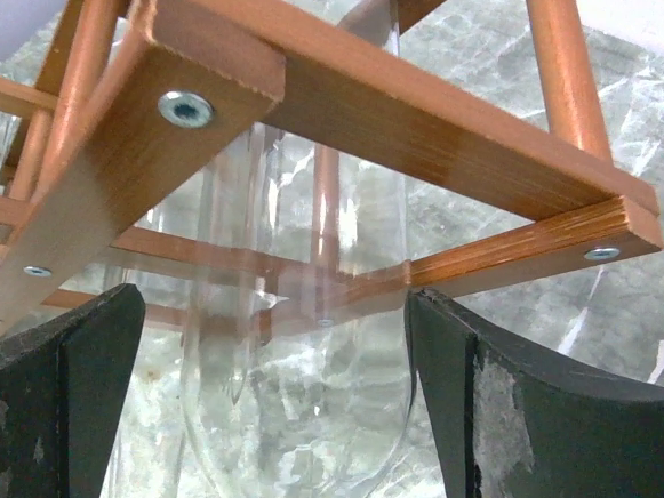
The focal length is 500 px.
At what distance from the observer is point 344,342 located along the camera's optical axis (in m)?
0.133

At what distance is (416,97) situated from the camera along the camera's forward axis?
0.269ft

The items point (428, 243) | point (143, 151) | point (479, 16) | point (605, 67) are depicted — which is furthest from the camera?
point (479, 16)

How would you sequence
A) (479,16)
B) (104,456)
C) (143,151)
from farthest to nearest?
1. (479,16)
2. (104,456)
3. (143,151)

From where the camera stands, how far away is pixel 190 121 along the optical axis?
0.232 feet

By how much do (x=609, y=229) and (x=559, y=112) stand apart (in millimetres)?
37

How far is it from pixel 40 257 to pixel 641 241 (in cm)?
15.0

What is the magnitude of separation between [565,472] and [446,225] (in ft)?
0.766

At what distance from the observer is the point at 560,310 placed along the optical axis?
270 millimetres

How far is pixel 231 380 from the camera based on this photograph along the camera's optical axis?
0.424 feet

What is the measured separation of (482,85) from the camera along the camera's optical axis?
32.6 centimetres

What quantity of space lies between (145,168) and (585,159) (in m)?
0.091

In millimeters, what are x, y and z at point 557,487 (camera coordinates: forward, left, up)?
(70, -31, -32)

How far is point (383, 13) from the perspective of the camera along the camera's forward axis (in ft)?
0.568

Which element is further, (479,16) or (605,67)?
(479,16)

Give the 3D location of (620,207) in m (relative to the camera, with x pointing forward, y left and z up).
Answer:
(0.114, -0.063, 0.009)

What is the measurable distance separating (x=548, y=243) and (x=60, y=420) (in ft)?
0.382

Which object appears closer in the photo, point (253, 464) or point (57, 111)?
point (253, 464)

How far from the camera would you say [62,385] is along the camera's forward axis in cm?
9.7

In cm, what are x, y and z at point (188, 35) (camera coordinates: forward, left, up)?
(6.0, 1.8, 2.7)

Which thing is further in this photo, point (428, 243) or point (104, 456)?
point (428, 243)

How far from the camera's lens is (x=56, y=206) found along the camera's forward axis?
3.89 inches

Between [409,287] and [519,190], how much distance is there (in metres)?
0.047
